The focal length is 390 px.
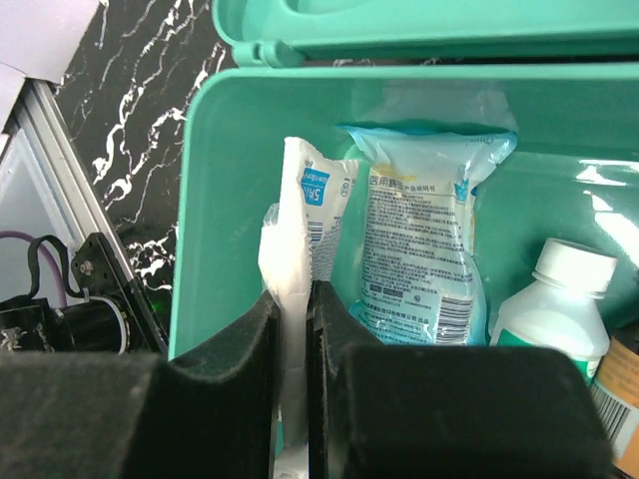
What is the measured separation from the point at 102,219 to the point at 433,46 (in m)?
0.397

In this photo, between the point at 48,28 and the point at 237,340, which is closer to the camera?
the point at 237,340

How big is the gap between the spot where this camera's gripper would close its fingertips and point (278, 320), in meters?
0.037

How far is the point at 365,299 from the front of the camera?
9.23 inches

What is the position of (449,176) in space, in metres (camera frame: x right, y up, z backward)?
(0.065, 0.033, -0.195)

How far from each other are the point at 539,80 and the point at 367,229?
0.474ft

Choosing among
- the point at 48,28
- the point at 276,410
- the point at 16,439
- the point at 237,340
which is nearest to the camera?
the point at 16,439

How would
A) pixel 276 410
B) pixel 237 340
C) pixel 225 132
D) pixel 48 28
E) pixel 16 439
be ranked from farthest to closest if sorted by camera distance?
pixel 48 28 > pixel 225 132 > pixel 276 410 > pixel 237 340 > pixel 16 439

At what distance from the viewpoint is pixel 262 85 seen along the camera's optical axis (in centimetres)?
14.5

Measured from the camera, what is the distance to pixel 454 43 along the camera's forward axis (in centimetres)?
10.8

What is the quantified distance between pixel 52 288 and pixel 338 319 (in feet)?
1.433

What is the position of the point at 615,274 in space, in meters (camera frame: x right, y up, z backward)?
(0.142, -0.015, -0.186)

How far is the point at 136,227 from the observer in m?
0.381

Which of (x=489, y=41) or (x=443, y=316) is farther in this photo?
(x=443, y=316)

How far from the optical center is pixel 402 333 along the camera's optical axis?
219mm

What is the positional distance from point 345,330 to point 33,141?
544 millimetres

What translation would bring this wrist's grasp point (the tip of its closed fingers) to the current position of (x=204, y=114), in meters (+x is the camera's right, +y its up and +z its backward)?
(-0.038, 0.068, -0.006)

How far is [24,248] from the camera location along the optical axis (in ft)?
1.689

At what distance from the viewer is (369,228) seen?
0.763ft

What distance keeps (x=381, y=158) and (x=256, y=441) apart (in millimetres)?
176

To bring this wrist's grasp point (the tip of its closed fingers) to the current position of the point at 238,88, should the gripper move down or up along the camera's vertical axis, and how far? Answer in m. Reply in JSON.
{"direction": "up", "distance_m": 0.076}

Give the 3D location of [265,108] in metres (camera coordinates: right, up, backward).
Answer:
(-0.024, 0.058, -0.169)

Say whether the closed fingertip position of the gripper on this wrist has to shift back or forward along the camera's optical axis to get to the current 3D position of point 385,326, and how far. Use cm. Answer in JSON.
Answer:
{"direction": "forward", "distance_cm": 7.5}

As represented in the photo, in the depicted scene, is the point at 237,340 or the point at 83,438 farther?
the point at 237,340

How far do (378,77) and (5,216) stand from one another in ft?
2.000

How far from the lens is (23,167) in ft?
1.610

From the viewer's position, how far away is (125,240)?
0.392 m
